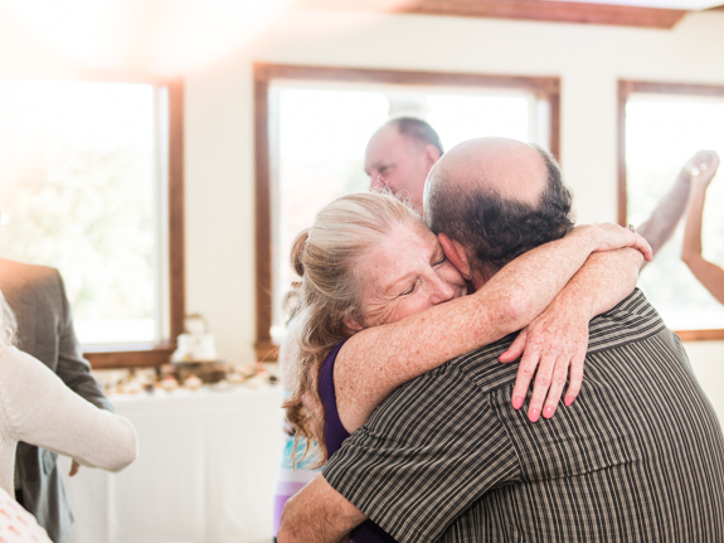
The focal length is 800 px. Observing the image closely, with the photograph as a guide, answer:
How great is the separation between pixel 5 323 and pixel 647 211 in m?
5.32

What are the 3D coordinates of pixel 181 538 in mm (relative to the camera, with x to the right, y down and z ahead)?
(-921, 1366, 4052)

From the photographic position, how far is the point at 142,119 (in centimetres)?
508

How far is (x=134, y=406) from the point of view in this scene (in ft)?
13.0

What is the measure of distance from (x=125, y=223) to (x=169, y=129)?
67 cm

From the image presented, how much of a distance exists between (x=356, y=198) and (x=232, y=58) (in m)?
4.10

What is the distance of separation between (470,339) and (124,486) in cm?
335

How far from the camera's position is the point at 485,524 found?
1.00 m

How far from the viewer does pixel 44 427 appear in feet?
4.96

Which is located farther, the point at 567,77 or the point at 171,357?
the point at 567,77

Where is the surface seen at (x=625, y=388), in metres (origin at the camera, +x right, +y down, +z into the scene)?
(0.33, 0.15, 1.01)

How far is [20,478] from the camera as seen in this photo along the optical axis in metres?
2.10

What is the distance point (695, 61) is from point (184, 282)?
4078 mm

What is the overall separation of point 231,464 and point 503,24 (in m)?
3.51

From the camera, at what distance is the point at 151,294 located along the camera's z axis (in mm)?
5122

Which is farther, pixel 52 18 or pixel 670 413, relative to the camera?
pixel 52 18

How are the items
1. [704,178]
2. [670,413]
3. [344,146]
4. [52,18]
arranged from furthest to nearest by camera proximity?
[344,146] → [52,18] → [704,178] → [670,413]

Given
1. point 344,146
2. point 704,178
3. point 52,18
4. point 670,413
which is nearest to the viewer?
point 670,413

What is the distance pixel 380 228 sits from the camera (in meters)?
1.18

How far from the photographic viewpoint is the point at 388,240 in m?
1.18

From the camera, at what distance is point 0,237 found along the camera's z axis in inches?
188

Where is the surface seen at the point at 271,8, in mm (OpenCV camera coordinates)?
(-574, -1663, 5098)

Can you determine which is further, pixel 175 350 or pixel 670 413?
pixel 175 350
